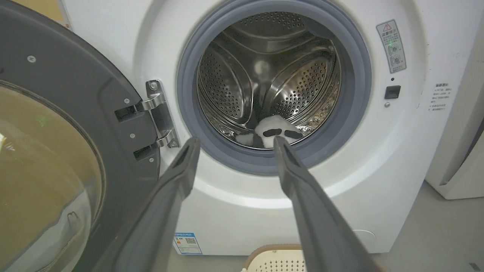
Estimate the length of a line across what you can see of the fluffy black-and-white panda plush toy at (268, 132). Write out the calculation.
Real size ≈ 16.4 cm
Opposite edges: (236, 140), (294, 126)
Apparent size = √((294 - 236)² + (140 - 126)²) = 60 px
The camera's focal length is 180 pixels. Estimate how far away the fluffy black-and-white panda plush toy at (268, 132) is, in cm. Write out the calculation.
Distance = focal length × real size / apparent size = 180 × 16.4 / 60 = 49.2 cm
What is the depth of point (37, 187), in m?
0.181
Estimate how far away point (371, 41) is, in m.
0.273
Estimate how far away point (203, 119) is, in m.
0.403
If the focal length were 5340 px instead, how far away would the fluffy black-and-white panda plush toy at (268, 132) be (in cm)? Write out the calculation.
Distance = focal length × real size / apparent size = 5340 × 16.4 / 60 = 1459.6 cm
